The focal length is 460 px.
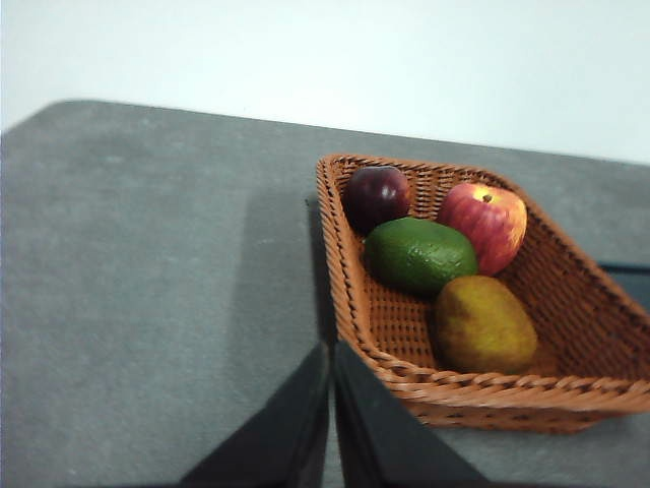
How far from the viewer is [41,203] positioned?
1.314 feet

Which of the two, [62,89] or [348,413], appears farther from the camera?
[62,89]

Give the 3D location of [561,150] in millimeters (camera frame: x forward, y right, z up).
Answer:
(792, 390, 160)

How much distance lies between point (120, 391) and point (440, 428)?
0.18 m

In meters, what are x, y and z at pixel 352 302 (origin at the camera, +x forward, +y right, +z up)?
(0.246, 0.011, -0.031)

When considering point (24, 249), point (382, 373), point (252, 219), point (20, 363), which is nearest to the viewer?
point (382, 373)

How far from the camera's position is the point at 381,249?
1.112 feet

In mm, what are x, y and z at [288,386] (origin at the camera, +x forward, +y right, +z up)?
(96, -9, -30)

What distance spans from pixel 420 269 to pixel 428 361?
0.06m

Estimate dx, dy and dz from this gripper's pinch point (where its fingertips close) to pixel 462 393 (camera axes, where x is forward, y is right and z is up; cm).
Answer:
(8.6, 5.8, -3.8)

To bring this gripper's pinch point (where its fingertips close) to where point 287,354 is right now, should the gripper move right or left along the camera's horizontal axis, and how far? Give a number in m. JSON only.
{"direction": "left", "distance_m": 0.030}

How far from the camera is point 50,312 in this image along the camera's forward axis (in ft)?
0.96

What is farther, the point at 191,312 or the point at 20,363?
the point at 191,312

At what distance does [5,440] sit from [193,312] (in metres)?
0.12

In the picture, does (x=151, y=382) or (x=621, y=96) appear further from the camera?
(x=621, y=96)

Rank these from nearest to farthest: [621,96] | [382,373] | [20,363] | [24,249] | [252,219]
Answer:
[382,373] < [20,363] < [24,249] < [252,219] < [621,96]

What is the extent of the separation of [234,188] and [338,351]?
397 mm

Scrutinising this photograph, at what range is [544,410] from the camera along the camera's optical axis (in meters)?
0.24

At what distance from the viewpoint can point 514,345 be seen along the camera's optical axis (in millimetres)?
259

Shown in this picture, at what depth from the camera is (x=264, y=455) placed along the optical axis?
7.3cm

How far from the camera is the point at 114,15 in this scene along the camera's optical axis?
1.997 ft

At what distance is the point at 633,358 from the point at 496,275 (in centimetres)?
13.9

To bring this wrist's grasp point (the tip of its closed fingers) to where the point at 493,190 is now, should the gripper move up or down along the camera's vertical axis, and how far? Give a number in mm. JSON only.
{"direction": "up", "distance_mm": 75}

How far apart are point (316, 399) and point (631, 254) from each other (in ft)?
1.73

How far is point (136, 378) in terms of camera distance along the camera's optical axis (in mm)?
260

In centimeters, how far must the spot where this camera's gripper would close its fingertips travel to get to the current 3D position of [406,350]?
18.6

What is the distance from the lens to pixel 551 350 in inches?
12.65
